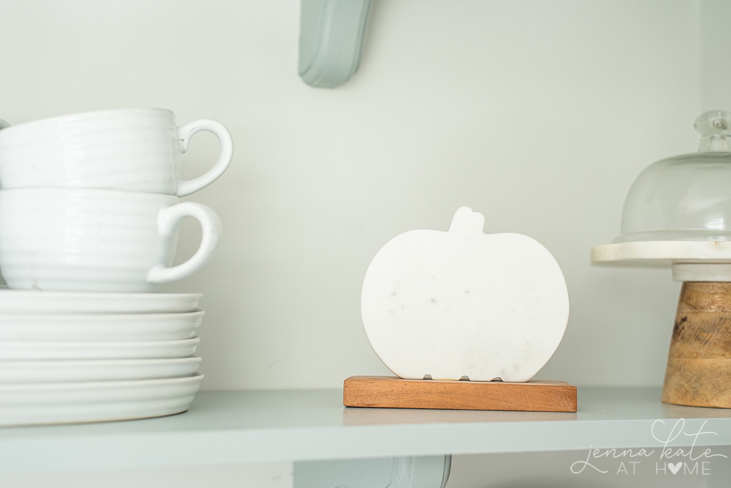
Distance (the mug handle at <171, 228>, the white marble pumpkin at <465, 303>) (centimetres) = 21.4
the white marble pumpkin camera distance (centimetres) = 71.6
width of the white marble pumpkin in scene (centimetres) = 14.8
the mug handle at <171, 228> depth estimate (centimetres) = 66.4
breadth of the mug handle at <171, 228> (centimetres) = 4.1
